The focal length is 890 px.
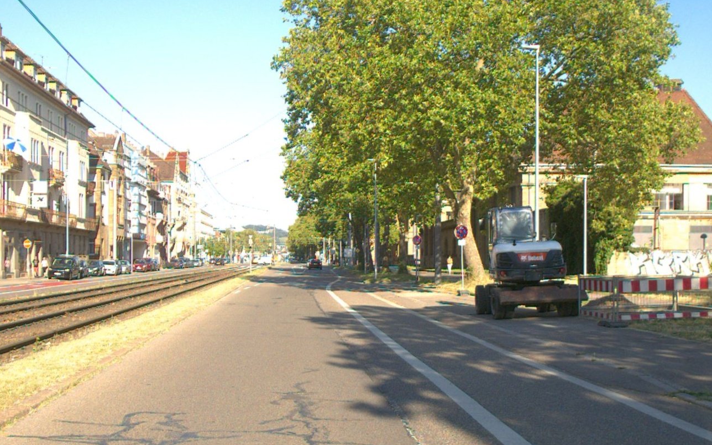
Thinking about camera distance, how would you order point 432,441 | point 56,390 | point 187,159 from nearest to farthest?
point 432,441 → point 56,390 → point 187,159

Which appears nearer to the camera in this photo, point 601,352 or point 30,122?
point 601,352

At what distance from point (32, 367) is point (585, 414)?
22.9ft

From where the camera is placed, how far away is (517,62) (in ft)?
114

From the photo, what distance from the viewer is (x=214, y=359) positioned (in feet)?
43.6

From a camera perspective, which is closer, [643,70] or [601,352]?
[601,352]

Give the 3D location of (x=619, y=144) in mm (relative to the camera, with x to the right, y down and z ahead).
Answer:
(10662, -3025, 37001)

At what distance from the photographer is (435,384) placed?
1121 cm

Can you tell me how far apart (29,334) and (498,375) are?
10.3 metres

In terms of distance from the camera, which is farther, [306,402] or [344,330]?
[344,330]

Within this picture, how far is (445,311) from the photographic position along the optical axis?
1076 inches

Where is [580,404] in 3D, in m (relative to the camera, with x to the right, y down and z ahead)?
(2.51, 1.94, 10.08)

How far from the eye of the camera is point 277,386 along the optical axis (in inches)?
422

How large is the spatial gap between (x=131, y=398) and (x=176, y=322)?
10.3 metres

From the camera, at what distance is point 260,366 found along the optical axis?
12615 mm

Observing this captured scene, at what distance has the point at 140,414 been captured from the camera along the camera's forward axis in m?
8.55

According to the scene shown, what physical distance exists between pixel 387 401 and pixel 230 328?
987 cm

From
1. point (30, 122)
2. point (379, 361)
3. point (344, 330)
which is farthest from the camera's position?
point (30, 122)

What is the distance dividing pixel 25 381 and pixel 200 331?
7969mm

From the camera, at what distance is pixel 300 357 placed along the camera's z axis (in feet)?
45.1

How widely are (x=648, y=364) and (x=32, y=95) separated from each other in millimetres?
71370

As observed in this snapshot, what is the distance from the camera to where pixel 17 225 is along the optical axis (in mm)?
71089

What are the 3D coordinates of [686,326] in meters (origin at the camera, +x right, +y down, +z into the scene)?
(6.86, 2.06, 18.90)
